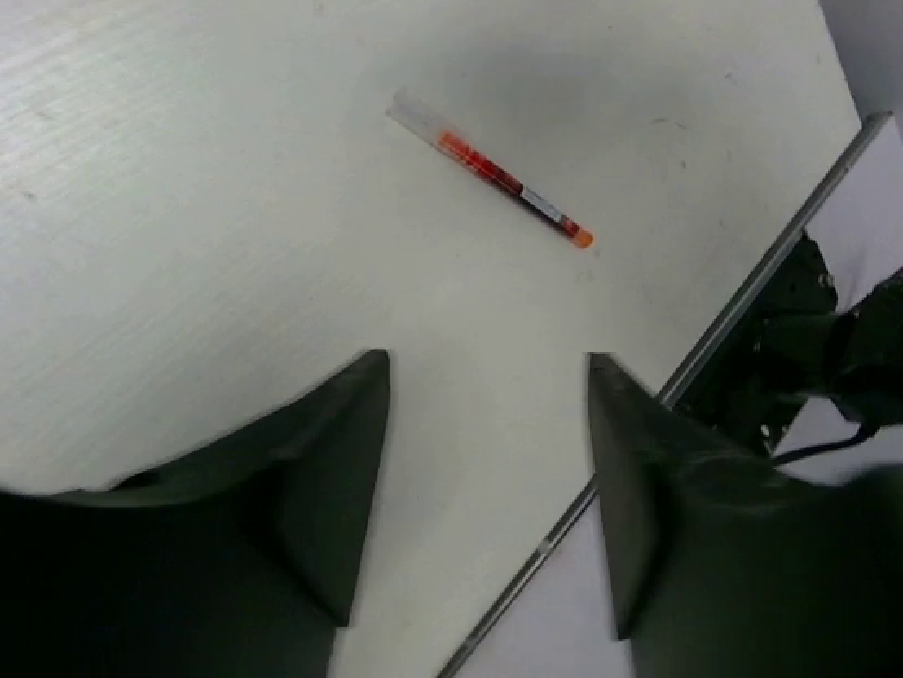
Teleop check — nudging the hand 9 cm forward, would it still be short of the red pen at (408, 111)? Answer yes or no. yes
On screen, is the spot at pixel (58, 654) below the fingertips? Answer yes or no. yes
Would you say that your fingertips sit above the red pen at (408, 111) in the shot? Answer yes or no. no
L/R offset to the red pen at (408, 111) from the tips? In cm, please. left: 5 cm
